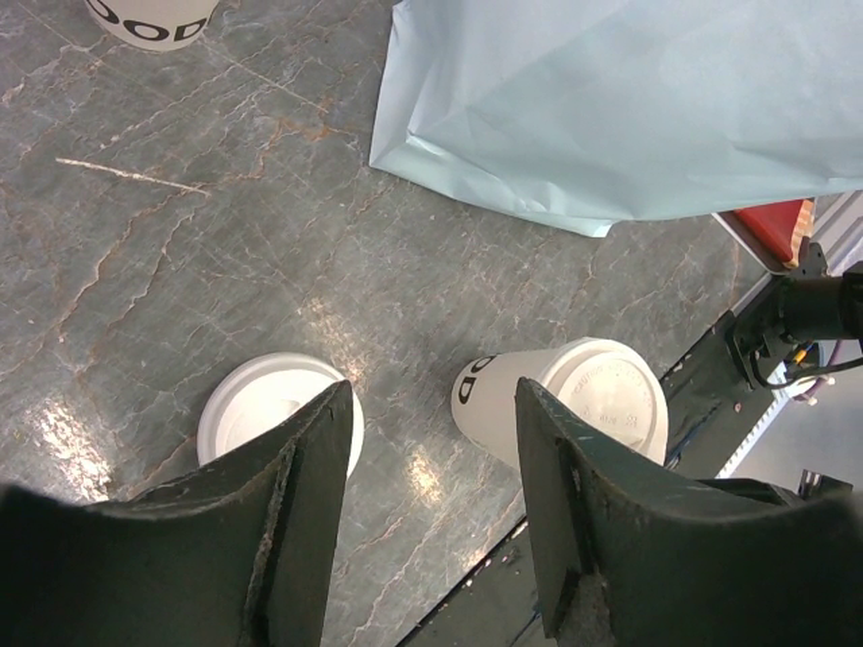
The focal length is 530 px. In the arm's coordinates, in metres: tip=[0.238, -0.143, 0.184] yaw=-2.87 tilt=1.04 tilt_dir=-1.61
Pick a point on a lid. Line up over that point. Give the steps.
Lid: pixel (274, 384)
Spot straight below the gripper: (295, 380)
Offset right in the image ≈ -0.016 m
Offset up in the image ≈ -0.002 m
Image right, in the arm's axes = (cos(yaw), sin(yaw)) = (cos(-2.87), sin(-2.87)) = (-0.963, -0.268)
Image up, in the arm's axes = (-sin(yaw), cos(yaw)) = (0.268, -0.963)
Move = offset right × image right + offset up × image up = -0.016 × (-0.963, -0.268) + (-0.002) × (0.268, -0.963) = (0.015, 0.006) m
New position = tip + move = (0.238, -0.143) + (0.015, 0.006) = (0.253, -0.137) m
Distance to move = √(0.015² + 0.006²) = 0.016 m
Already lined up (within 0.02 m)? 0.016 < 0.02, so yes
